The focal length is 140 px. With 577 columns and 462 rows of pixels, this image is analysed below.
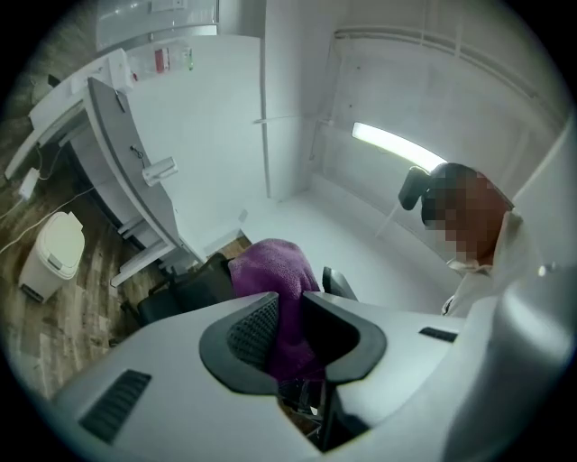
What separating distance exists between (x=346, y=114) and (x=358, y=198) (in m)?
1.403

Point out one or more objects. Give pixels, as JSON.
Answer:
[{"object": "cloth", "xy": [275, 266]}, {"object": "white desk", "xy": [118, 136]}, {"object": "bin", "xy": [54, 254]}]

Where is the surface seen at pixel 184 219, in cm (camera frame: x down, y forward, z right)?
(-8.6, 149.6, -132.5)

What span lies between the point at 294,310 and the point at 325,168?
2690 mm

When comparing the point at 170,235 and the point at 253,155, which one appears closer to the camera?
the point at 170,235

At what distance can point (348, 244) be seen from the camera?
198.3 cm

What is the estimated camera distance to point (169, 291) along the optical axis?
31.31 inches

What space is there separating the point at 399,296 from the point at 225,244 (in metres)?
2.676

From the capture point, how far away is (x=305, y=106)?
5.396 feet

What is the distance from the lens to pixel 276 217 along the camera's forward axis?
7.644ft

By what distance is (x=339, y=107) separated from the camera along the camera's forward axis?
1.708m

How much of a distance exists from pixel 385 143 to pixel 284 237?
5.948 feet

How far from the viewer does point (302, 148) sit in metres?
2.134

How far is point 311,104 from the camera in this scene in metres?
1.671

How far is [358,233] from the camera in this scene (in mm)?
2123

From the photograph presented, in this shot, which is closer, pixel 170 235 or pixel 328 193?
pixel 170 235

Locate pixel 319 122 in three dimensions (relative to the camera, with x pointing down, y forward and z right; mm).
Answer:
(-1769, 1958, 530)
